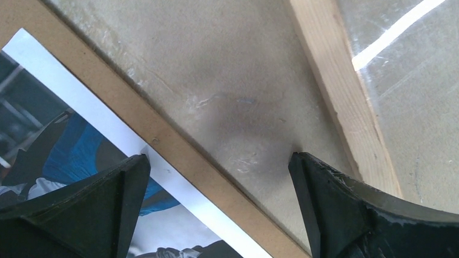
(1) if the hand moves 6.1 centimeters straight ahead, does it still fall short of the brown backing at column 16, row 12
Solution: no
(2) What is the lateral distance, with direction, from the gripper tips to the brown backing at column 16, row 12 in cm?
Solution: left by 9.8 centimeters
